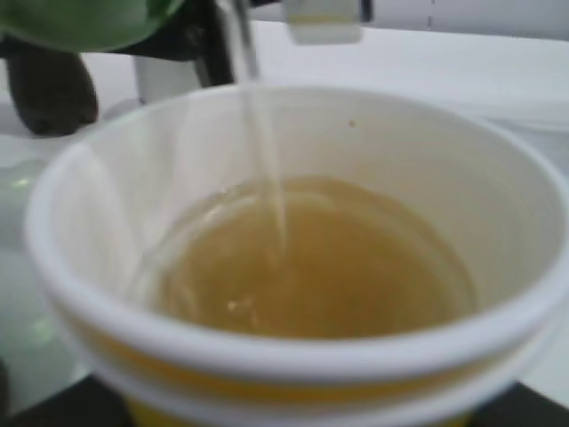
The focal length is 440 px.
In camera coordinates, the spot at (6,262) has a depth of 21.7 centimeters.
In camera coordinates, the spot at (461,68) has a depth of 45.8 centimeters.
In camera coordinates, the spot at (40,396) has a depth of 15.9 centimeters.
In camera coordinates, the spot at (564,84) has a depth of 41.7 centimeters.
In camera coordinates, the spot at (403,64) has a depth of 46.7 centimeters.
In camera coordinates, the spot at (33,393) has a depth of 16.0 centimeters.
